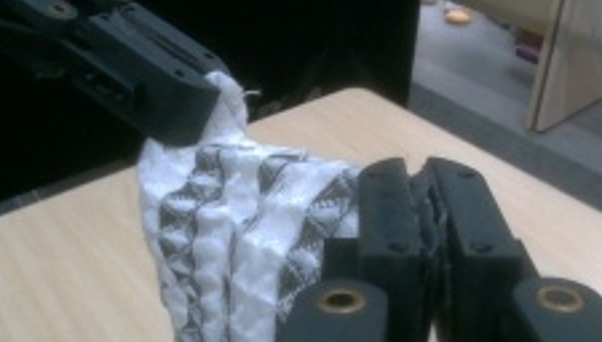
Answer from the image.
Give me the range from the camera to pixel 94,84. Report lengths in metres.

Approx. 0.169 metres

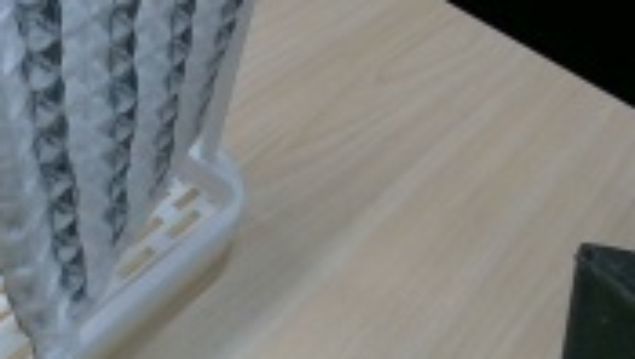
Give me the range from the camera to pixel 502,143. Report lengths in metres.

Approx. 0.478 metres

